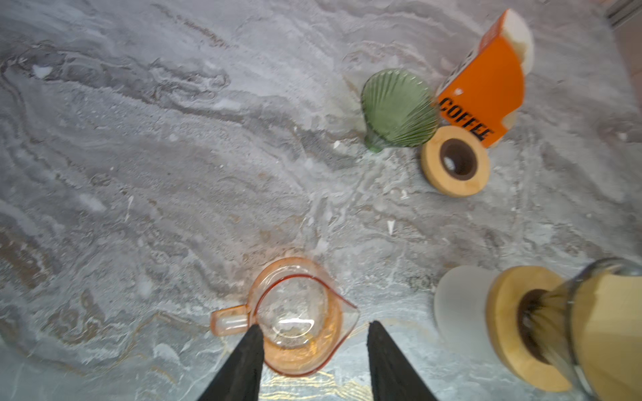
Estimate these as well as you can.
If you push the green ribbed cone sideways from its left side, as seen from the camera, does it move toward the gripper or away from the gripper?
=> away from the gripper
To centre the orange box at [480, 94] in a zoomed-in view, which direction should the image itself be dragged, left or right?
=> left
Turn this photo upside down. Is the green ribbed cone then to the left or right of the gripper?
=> left
